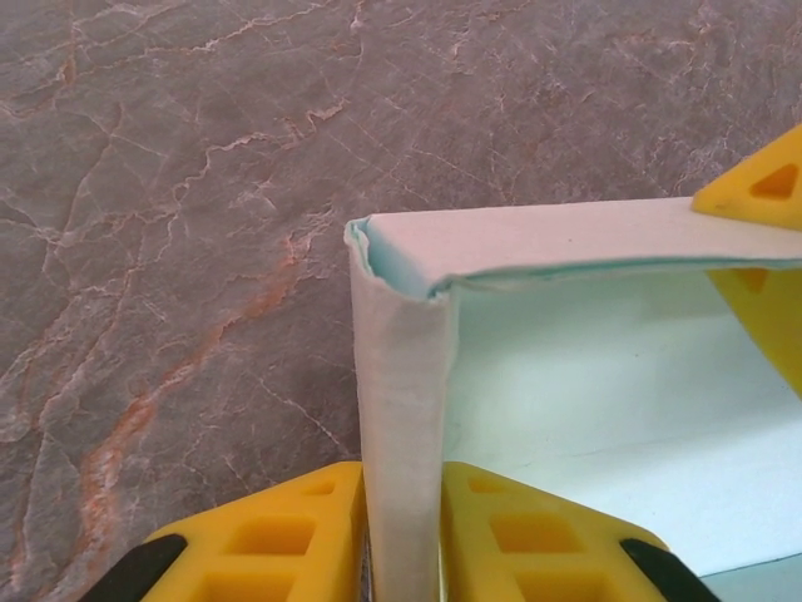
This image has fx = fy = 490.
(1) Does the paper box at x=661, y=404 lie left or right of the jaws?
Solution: Right.
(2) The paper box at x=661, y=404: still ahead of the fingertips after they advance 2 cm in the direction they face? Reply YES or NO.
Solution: YES.
